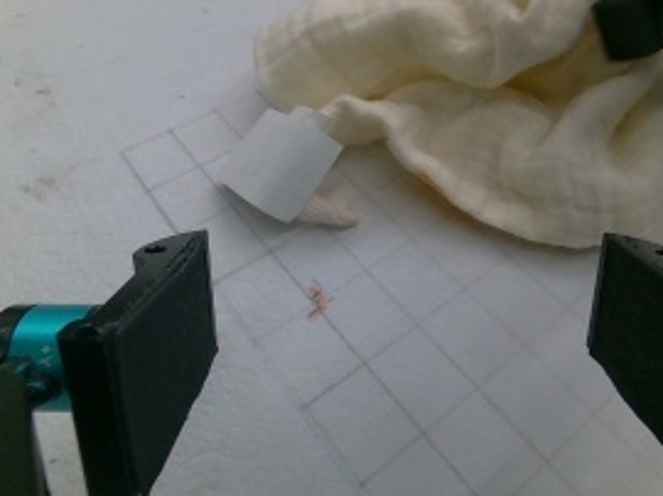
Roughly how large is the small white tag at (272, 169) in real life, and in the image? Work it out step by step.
True span ≈ 3.7 cm
Edge pixels: (250, 202), (313, 111)
Span in the image = √((313 - 250)² + (202 - 111)²) = 111 px
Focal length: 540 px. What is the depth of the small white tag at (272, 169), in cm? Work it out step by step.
Distance = focal length · true span / span in the image = 540 · 3.7 / 111 = 18.0 cm
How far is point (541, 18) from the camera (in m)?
0.160
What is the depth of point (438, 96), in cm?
18.6
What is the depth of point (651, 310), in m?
0.081
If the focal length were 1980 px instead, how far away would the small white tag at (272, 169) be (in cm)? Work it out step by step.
Distance = focal length · true span / span in the image = 1980 · 3.7 / 111 = 66.0 cm
